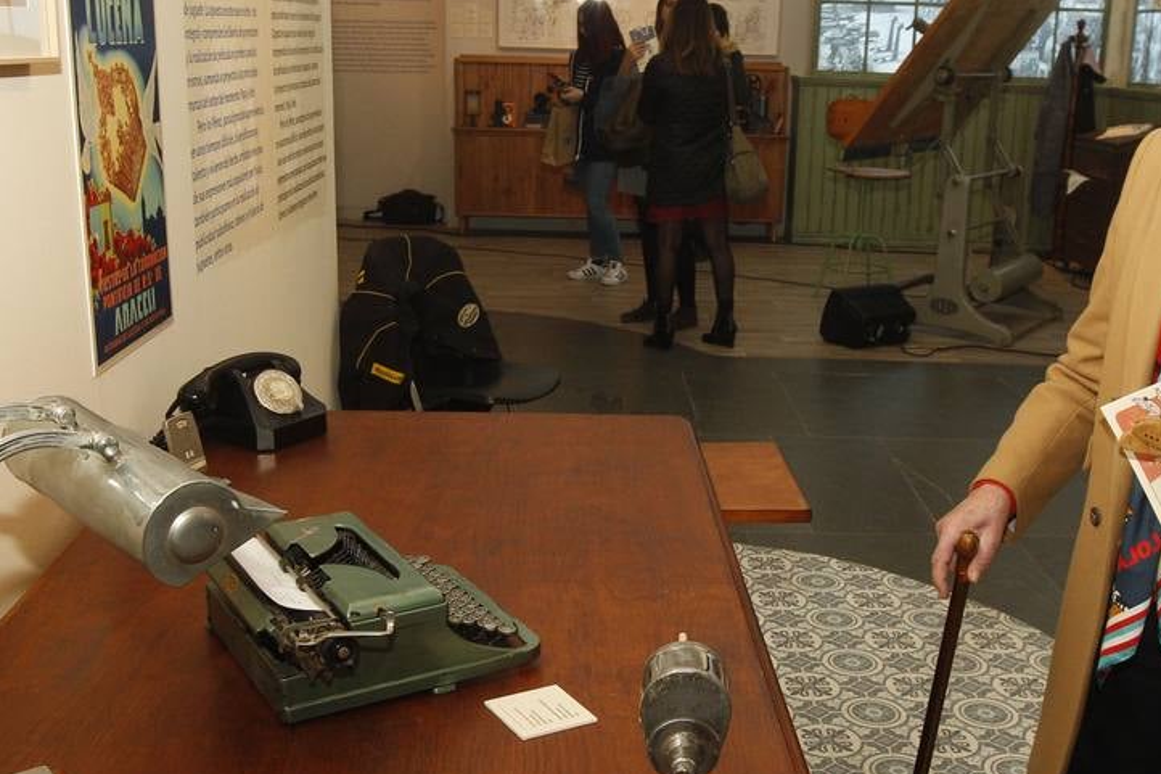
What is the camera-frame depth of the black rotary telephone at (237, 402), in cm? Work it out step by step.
Edges: (168, 409), (327, 408)
Physical size across the view ≈ 26.9 cm
Size in pixels = sqrt((327 - 168)^2 + (409 - 408)^2) = 159 px
Focal length ≈ 1430 px
Depth = focal length * physical size / size in pixels = 1430 * 26.9 / 159 = 241.9 cm
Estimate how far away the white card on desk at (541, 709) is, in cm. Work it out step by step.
Edges: (484, 701), (597, 720)
Physical size across the view ≈ 12.0 cm
Size in pixels = sqrt((597 - 484)^2 + (720 - 701)^2) = 115 px
Depth = focal length * physical size / size in pixels = 1430 * 12.0 / 115 = 149.2 cm
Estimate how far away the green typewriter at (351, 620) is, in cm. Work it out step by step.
Edges: (206, 588), (538, 651)
Physical size across the view ≈ 36.1 cm
Size in pixels = sqrt((538 - 206)^2 + (651 - 588)^2) = 338 px
Depth = focal length * physical size / size in pixels = 1430 * 36.1 / 338 = 152.7 cm
